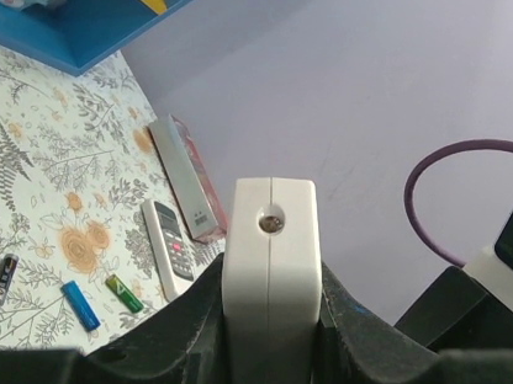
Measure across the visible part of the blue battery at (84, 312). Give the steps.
True size ~ 4.2 cm
Opposite edges: (67, 284), (94, 329)
Apparent size = sqrt((94 - 67)**2 + (329 - 284)**2) = 52 px
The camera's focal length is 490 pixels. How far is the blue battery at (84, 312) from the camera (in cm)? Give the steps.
Distance from the camera = focal length * true size / apparent size = 490 * 4.2 / 52 = 39.6 cm
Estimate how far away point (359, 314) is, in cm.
9.7
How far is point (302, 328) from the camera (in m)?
0.096
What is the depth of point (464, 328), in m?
0.220
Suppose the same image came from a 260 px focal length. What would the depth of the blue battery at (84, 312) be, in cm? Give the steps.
Distance from the camera = focal length * true size / apparent size = 260 * 4.2 / 52 = 21.0 cm
